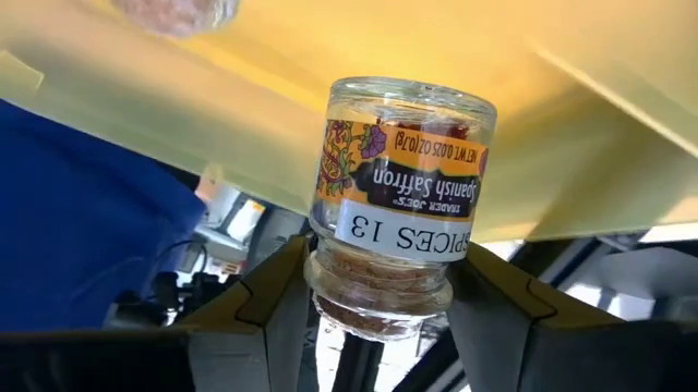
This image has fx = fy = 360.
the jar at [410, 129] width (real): 1.5 in
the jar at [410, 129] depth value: 2.9 in
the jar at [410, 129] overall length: 2.3 in
